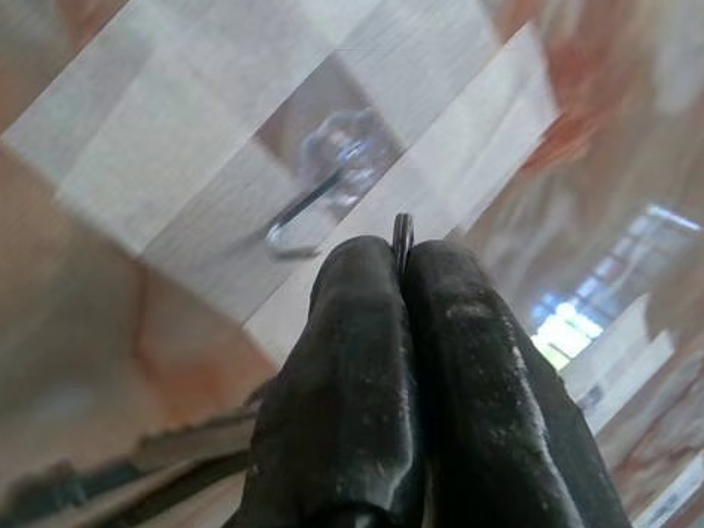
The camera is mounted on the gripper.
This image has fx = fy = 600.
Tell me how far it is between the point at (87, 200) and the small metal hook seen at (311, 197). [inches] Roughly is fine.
2 inches

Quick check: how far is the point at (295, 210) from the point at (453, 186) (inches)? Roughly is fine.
2 inches

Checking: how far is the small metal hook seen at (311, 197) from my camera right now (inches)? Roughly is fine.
5 inches

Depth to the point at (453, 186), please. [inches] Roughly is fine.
6 inches

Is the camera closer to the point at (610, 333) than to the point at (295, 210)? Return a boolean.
False

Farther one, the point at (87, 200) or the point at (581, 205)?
The point at (581, 205)

